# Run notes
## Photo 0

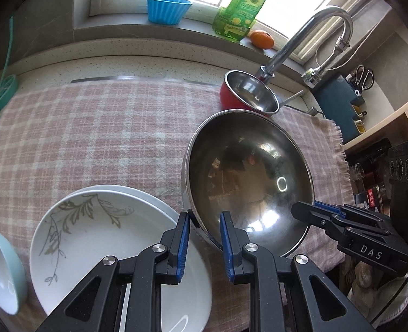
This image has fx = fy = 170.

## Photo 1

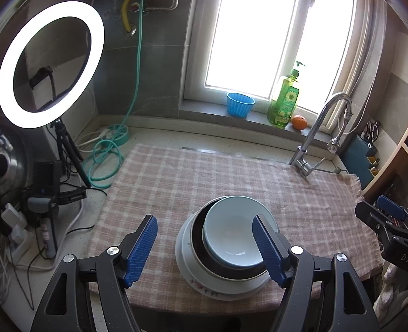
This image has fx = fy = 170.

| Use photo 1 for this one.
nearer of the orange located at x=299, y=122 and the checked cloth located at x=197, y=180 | The checked cloth. |
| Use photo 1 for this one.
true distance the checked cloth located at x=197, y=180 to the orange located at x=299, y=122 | 51.5 centimeters. |
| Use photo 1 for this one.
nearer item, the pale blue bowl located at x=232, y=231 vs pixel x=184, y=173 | The pale blue bowl located at x=232, y=231. |
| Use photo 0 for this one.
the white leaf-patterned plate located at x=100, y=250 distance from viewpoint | 12.5 centimeters. |
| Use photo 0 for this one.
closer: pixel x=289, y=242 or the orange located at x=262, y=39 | Pixel x=289, y=242. |
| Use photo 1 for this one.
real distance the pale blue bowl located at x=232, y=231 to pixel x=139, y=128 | 54.9 centimeters. |
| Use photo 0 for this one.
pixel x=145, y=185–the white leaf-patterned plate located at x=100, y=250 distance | 9.4 centimeters. |
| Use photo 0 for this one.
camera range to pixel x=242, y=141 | 17.1 centimeters. |
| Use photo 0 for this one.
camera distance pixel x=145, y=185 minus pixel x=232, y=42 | -15.6 centimeters. |
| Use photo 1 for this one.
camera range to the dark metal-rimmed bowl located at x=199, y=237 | 21.5 centimeters. |
